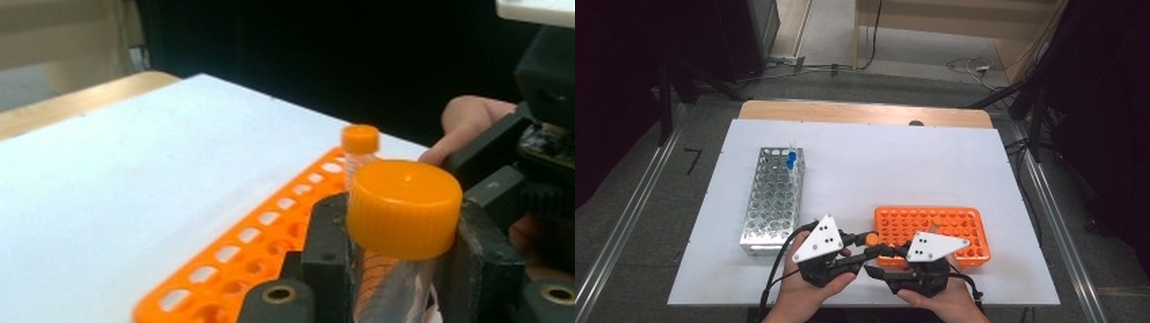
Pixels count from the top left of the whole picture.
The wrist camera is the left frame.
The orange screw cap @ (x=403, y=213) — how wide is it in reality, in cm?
Just about 2.3 centimeters.
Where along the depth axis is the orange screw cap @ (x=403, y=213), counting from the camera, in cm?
The depth is 8.2 centimeters.
